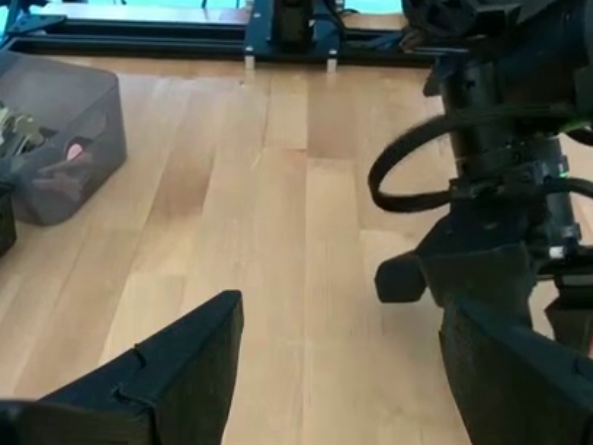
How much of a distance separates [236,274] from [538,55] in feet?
0.84

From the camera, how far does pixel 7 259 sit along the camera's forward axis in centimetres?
38.0

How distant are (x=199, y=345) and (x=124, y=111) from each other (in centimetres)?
51.7

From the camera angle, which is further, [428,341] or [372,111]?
[372,111]

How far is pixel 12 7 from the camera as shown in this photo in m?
2.50

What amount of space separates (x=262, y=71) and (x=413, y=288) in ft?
1.33

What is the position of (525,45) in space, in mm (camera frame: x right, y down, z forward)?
(113, -87, 233)

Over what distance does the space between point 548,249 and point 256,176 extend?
0.30 m

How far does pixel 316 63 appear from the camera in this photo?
62.8 cm

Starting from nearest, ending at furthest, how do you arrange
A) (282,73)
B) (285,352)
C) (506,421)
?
(506,421)
(285,352)
(282,73)

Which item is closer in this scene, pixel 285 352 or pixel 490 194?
pixel 490 194

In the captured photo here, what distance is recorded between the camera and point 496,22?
23.8 cm

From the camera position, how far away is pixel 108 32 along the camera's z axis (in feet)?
2.15

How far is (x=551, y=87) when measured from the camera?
0.22m

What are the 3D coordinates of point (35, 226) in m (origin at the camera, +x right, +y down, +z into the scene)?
(-0.227, 0.003, 0.407)

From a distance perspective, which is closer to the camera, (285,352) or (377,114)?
(285,352)

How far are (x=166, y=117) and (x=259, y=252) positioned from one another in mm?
232

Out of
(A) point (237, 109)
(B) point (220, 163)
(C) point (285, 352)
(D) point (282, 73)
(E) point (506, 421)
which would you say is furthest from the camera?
(D) point (282, 73)

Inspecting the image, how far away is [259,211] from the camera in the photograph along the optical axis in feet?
1.41

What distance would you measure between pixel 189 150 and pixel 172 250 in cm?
13.9

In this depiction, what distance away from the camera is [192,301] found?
1.172 ft

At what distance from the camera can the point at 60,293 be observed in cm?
35.9

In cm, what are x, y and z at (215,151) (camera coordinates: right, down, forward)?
(-8.4, -7.3, 49.0)
